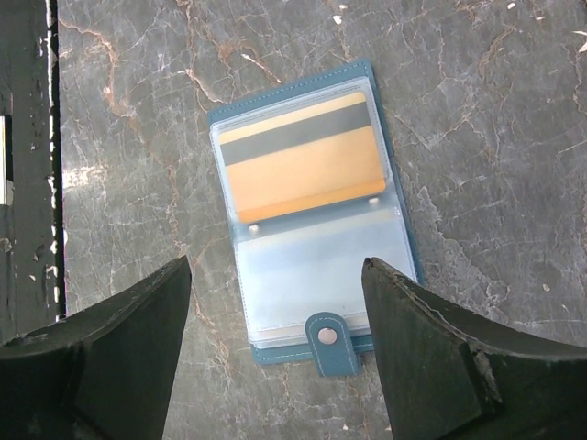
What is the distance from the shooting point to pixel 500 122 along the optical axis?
20.9 cm

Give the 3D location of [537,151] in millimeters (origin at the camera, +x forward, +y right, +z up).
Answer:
(204, 123, 35)

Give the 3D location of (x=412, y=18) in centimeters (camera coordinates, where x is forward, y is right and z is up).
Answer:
(22.4, 6.6, 11.3)

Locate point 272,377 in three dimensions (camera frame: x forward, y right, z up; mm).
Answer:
(233, -12, -93)

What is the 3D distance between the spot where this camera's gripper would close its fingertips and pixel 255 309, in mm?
81

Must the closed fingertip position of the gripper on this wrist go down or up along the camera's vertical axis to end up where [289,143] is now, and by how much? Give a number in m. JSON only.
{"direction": "up", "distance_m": 0.060}

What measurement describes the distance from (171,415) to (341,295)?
13.9 cm

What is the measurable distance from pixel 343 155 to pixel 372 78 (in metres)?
0.05

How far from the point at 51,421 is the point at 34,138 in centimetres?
29.4

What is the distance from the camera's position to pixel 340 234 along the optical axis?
0.21 m

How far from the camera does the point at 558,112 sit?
20.3 cm

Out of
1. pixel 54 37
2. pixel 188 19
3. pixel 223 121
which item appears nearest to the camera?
pixel 223 121

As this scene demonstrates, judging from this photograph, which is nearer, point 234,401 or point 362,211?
point 362,211

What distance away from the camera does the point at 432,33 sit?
22.1 centimetres

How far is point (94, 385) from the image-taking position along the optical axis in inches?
2.78

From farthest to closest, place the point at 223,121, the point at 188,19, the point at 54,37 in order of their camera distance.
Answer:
the point at 54,37 → the point at 188,19 → the point at 223,121

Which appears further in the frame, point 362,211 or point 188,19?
point 188,19

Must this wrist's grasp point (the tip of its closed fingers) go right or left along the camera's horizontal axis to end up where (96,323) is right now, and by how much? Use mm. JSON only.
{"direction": "left", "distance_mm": 35}

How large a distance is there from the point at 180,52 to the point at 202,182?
90 millimetres

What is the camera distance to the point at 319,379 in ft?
0.74

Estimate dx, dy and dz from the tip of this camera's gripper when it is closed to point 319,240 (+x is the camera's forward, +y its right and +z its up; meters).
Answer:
(0.068, 0.021, 0.006)

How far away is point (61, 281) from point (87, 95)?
0.14 meters

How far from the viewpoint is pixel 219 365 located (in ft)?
0.79

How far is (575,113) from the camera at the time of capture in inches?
7.91

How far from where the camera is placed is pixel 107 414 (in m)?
0.08

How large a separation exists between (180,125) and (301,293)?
0.446ft

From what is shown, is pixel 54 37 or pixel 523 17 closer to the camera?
pixel 523 17
